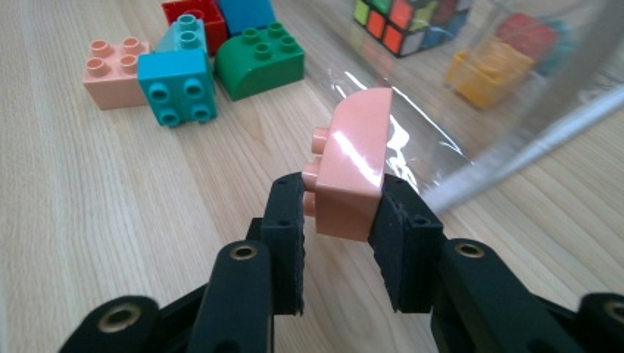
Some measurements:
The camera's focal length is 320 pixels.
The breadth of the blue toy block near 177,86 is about 3.1 centimeters.
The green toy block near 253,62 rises 2.4 centimeters from the table.
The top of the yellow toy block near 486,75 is 2.4 centimeters above the table.
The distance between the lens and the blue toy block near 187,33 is 16.7 centimeters.
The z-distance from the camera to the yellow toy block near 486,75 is 18.7 centimeters.
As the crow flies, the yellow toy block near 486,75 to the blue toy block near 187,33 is 16.9 centimeters.
